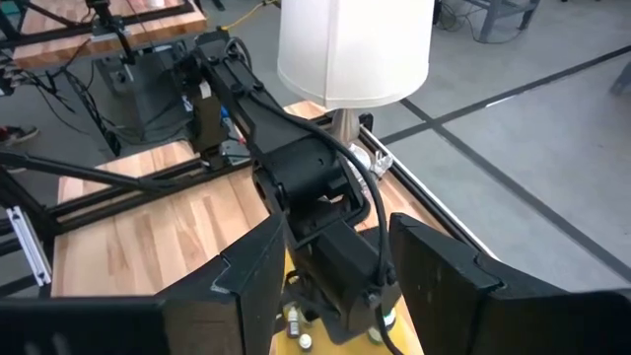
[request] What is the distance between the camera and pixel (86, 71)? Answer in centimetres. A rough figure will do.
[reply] 232 cm, roughly.
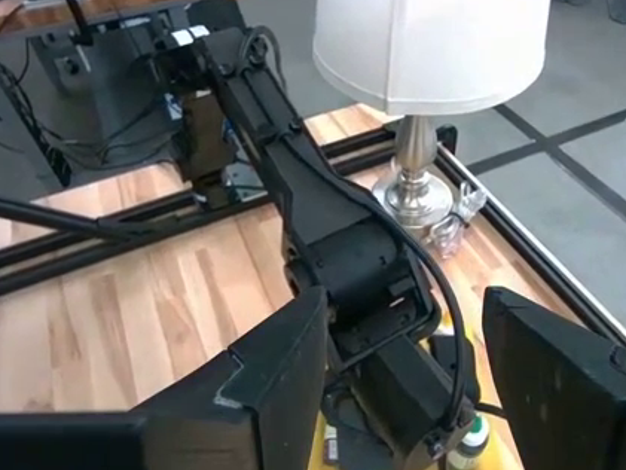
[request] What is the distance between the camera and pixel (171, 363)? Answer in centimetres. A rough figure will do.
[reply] 62 cm, roughly.
